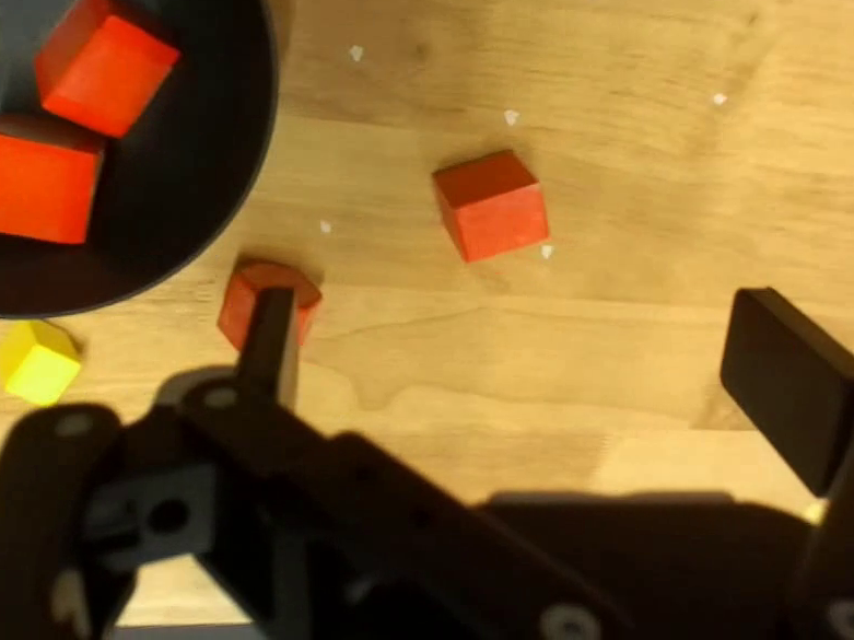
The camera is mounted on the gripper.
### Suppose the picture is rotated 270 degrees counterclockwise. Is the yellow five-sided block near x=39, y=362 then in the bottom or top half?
top

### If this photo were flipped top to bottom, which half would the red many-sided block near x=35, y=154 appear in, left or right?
left

